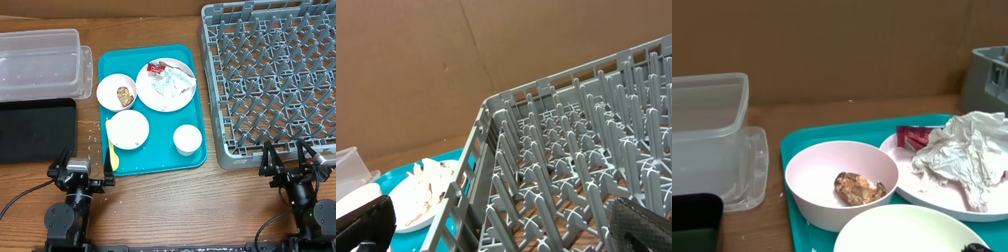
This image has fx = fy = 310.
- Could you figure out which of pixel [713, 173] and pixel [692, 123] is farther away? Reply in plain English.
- Probably pixel [692, 123].
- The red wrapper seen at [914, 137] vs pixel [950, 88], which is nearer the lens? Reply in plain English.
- The red wrapper seen at [914, 137] is the nearer one.
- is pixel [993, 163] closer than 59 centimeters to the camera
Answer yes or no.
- Yes
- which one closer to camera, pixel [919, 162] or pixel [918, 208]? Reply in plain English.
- Pixel [918, 208] is the nearer one.
